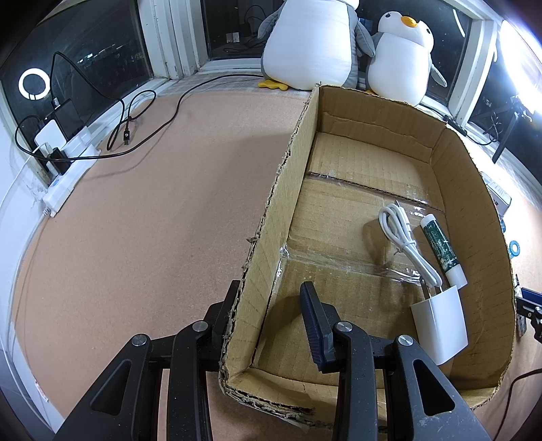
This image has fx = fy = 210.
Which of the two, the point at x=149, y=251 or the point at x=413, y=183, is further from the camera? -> The point at x=413, y=183
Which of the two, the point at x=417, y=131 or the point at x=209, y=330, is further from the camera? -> The point at x=417, y=131
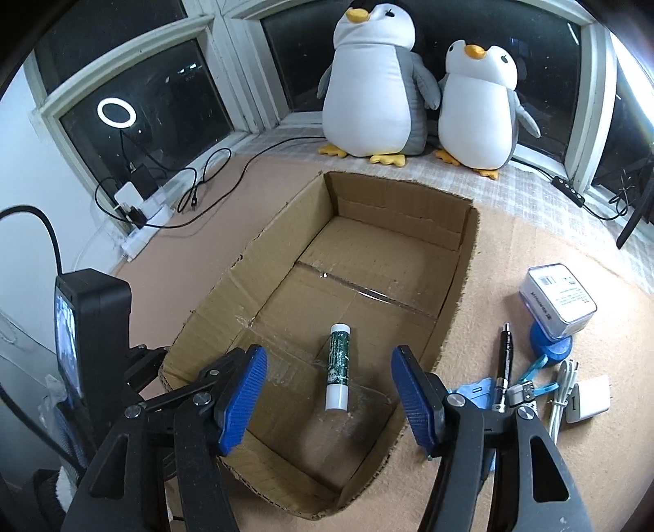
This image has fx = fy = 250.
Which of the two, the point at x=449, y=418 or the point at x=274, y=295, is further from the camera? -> The point at x=274, y=295
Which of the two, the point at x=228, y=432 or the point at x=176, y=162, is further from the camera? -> The point at x=176, y=162
